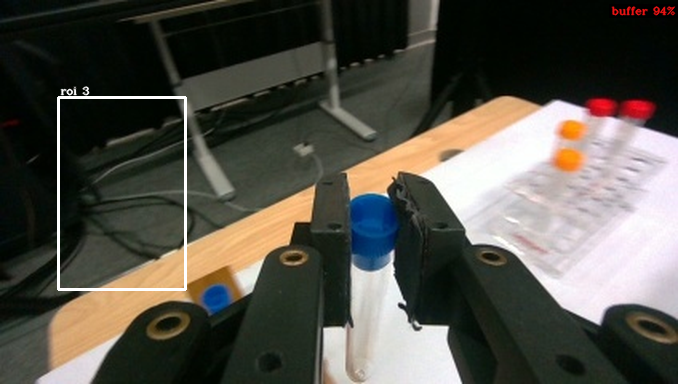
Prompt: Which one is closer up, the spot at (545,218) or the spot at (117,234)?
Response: The spot at (545,218)

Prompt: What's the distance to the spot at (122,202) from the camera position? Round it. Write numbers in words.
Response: Five feet

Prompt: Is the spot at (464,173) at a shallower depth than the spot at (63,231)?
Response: Yes

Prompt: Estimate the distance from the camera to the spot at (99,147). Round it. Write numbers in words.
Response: Six feet

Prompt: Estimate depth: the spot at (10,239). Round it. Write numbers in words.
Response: Four feet

